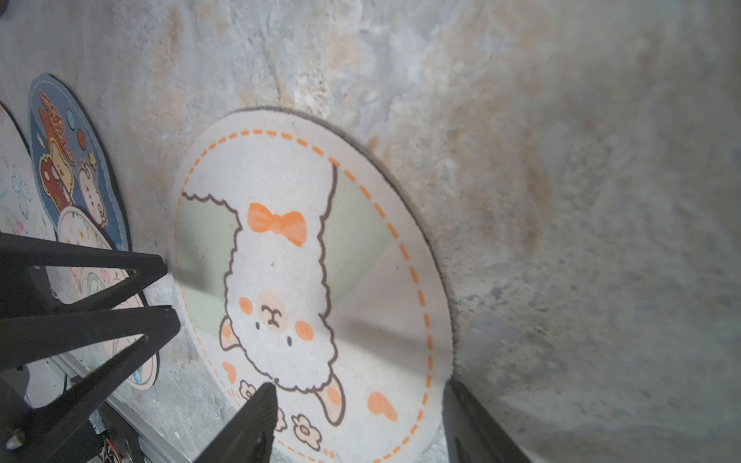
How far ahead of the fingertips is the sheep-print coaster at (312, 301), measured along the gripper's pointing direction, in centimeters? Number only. 3.2
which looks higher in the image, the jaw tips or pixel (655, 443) The jaw tips.
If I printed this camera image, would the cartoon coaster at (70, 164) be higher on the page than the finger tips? Yes.
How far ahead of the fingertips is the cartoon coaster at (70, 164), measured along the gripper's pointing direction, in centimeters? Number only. 16.4
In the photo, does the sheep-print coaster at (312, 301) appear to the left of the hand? Yes.
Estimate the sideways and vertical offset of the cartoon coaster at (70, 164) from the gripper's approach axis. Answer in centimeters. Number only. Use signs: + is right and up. (-25.4, 4.3)
